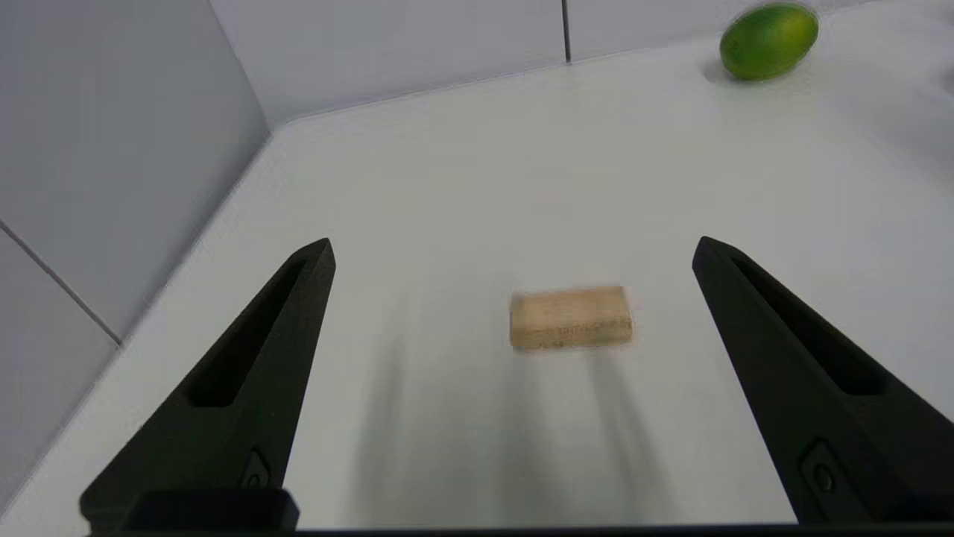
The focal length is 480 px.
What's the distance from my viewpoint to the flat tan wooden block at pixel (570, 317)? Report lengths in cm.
~24.7 cm
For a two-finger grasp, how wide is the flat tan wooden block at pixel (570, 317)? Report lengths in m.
~0.033 m
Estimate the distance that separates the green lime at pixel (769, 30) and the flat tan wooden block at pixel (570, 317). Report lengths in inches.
~14.1 in
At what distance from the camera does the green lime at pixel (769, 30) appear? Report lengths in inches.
~16.5 in
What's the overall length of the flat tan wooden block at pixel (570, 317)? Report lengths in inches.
~2.4 in
